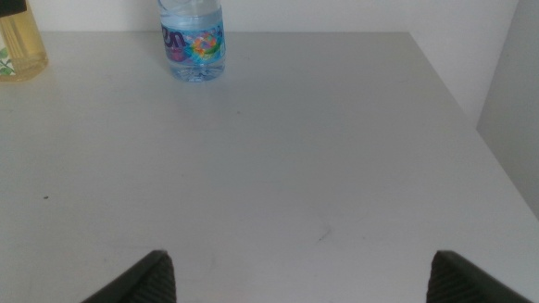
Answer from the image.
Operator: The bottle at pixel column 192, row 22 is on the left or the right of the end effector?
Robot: Left.
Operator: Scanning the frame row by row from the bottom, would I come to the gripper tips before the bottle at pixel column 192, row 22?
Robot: Yes.
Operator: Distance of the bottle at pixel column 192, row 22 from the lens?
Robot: 436 mm.
